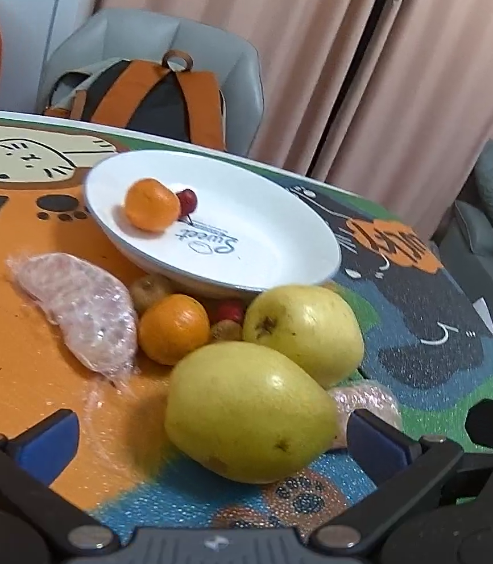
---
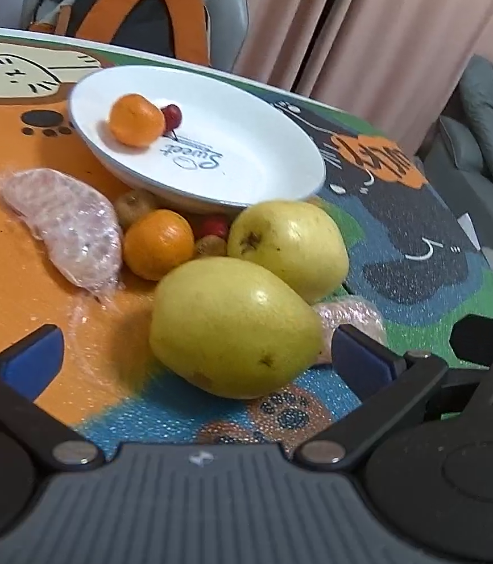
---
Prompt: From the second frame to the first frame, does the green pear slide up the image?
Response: no

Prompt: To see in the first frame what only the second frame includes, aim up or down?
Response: down

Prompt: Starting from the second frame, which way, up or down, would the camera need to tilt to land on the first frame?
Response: up

